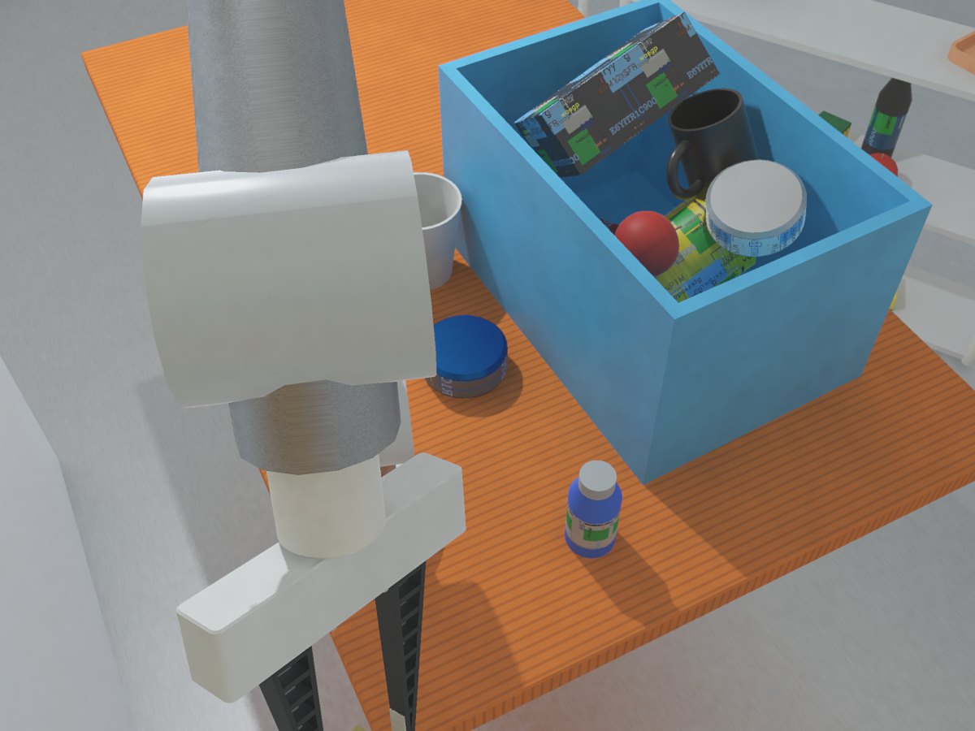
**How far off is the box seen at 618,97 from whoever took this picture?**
The depth is 94.0 centimeters.

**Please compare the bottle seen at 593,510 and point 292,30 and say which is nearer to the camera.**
Point 292,30, I think.

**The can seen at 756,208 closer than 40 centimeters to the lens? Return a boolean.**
False

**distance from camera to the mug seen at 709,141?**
I'd say 91.4 centimeters.

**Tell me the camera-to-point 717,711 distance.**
Its depth is about 159.8 centimeters.

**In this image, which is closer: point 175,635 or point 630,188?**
Point 630,188 is closer to the camera.

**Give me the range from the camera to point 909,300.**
214.8 centimeters or so.

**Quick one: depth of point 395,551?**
48.6 centimeters.

